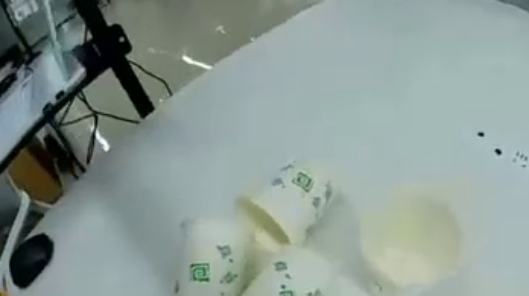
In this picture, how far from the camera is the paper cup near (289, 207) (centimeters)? Roughly 26 cm.
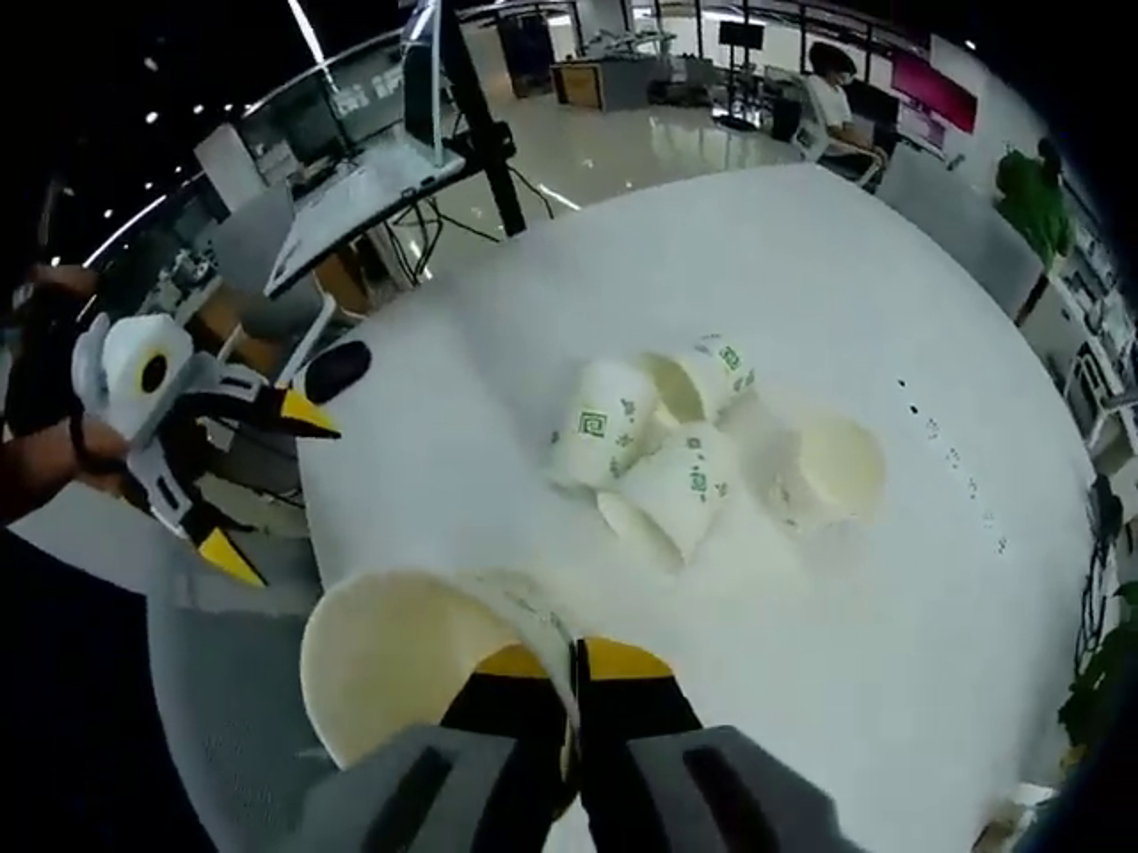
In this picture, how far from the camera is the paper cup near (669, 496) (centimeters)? Roughly 21 cm.
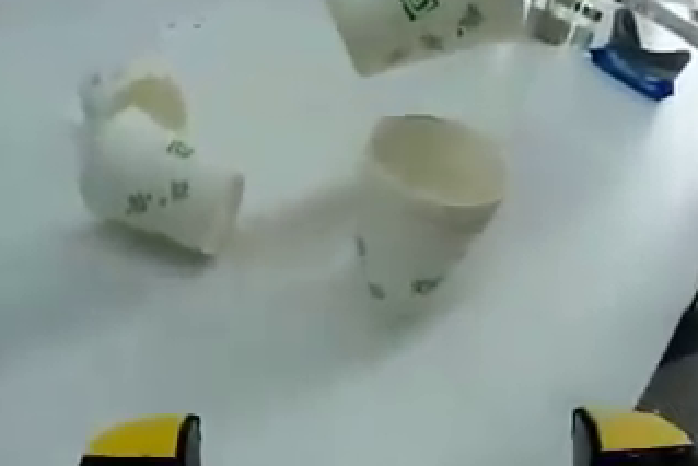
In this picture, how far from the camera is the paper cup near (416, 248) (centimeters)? Roughly 22 cm.
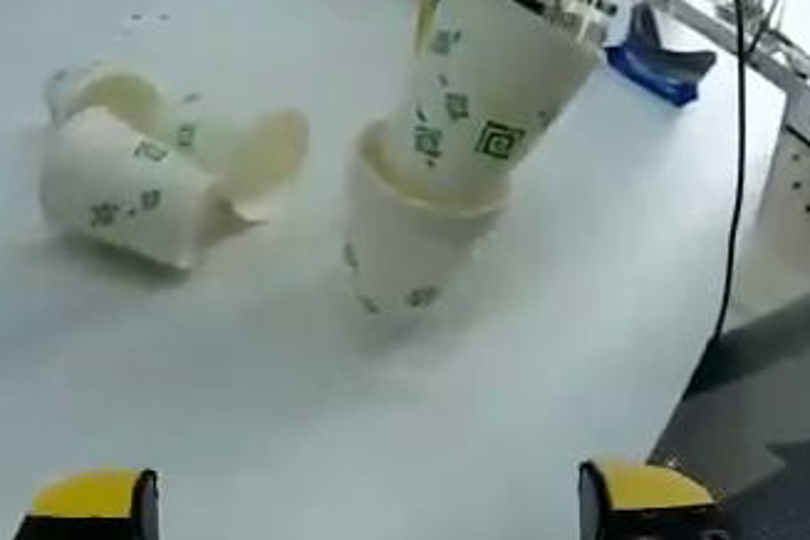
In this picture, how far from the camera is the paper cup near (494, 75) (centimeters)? Roughly 18 cm.
